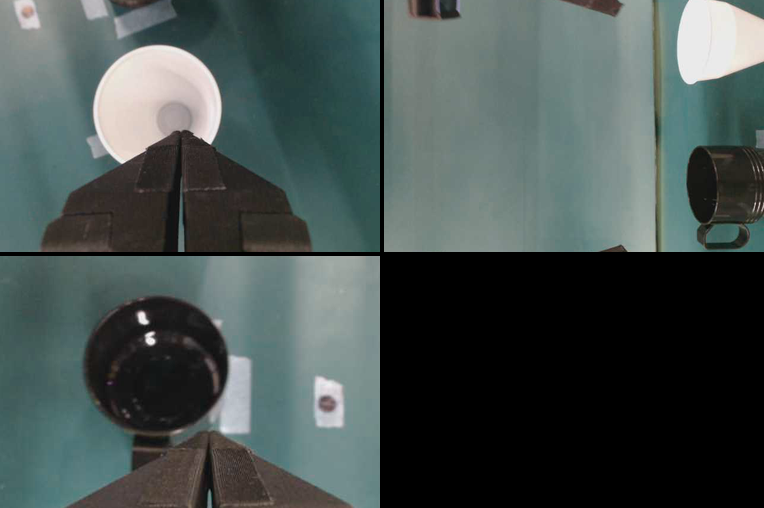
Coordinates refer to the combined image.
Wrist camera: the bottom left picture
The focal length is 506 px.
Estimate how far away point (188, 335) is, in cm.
28.8
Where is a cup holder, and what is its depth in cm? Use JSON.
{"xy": [156, 365], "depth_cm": 30.0}
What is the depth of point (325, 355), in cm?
31.4
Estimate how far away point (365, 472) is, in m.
0.301
